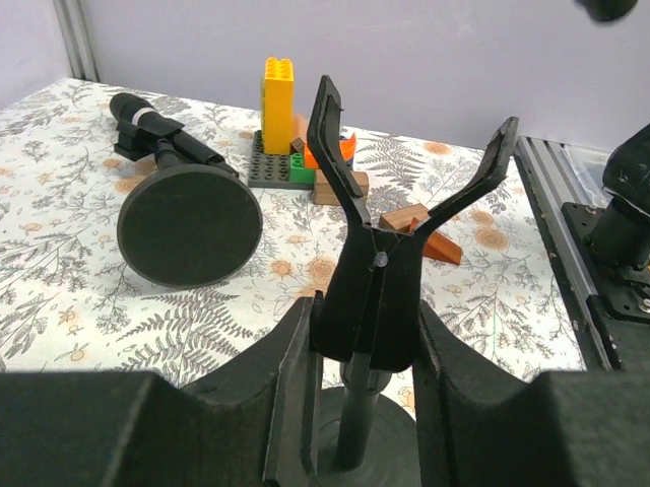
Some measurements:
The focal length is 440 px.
breadth of the round-based black holder at x=189, y=225 - 0.107 metres.
measured depth of the orange block at x=444, y=251 - 0.457 metres.
